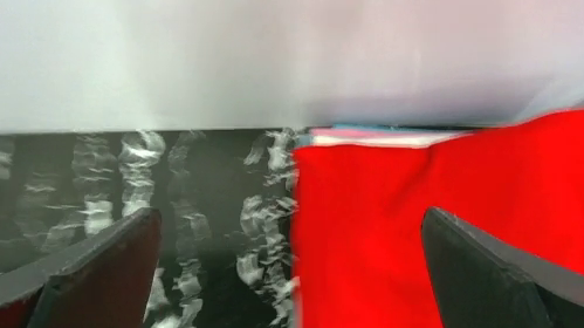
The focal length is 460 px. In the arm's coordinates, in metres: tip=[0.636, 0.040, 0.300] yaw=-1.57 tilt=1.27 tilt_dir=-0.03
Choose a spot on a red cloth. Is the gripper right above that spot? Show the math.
Red cloth: pixel (526, 183)
Where the gripper would land: (262, 303)
Error right in the picture: about 0.184 m
Error up in the picture: about 0.071 m
Picture right, in the arm's axes = (cos(yaw), sin(yaw)) = (cos(-1.57), sin(-1.57)) = (0.001, -1.000)
Picture up, in the arm's axes = (-sin(yaw), cos(yaw)) = (1.000, 0.001)
Move = error right * picture right + error up * picture up = 0.184 * (0.001, -1.000) + 0.071 * (1.000, 0.001) = (0.071, -0.184) m
Target = tip + move = (0.636, 0.040) + (0.071, -0.184) = (0.707, -0.144) m
Length of the move = sqrt(0.071^2 + (-0.184)^2) = 0.197 m
Lined up (within 0.02 m)? 0.197 >= 0.02, so no
